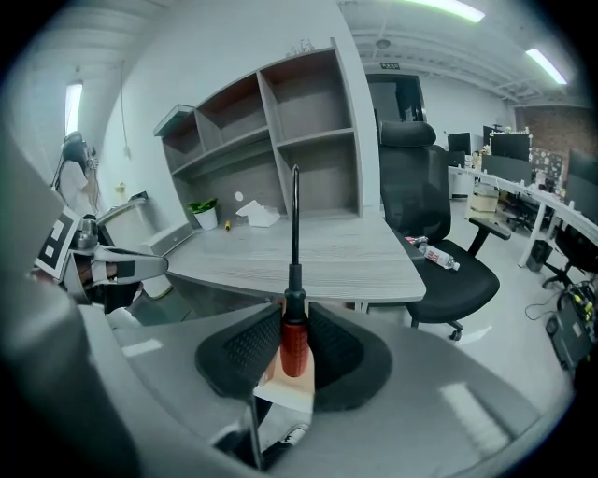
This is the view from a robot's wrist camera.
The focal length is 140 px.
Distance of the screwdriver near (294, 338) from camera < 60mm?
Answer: Nope
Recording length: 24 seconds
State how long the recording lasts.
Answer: 24 seconds
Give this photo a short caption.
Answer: Robot gripper at an office desk
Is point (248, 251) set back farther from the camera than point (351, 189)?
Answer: Nope
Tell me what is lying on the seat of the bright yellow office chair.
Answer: The office chair is black, not yellow, and a plastic bottle is lying on its seat.
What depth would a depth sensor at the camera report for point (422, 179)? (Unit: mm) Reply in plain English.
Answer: Around 637mm.
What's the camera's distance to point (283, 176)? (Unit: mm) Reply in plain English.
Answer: The camera is 478mm from point (283, 176).
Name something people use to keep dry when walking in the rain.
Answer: An umbrella
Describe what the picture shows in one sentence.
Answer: A fisheye view shows a gripper holding a tool upright in front of a grey wooden desk with shelves, with an office chair and more workstations to the right.
